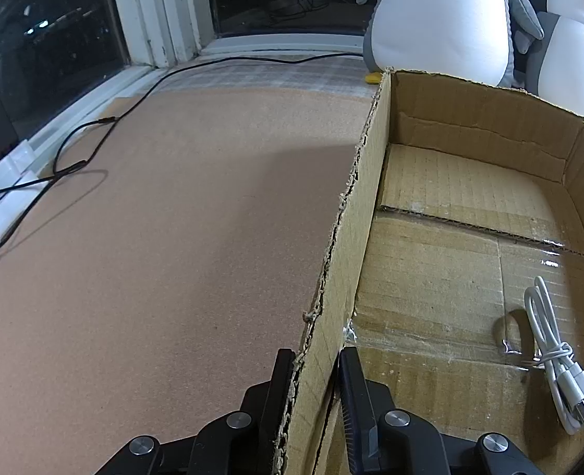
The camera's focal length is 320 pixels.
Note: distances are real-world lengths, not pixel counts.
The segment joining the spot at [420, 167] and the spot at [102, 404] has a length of 24.1 cm.
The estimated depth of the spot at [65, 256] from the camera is 19.6 cm.
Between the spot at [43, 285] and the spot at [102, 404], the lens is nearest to the spot at [102, 404].
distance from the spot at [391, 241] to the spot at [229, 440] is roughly 13.3 cm
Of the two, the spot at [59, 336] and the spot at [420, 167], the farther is the spot at [420, 167].
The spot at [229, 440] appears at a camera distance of 6.6 cm.
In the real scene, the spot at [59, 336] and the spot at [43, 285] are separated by 5.5 cm, point to point.
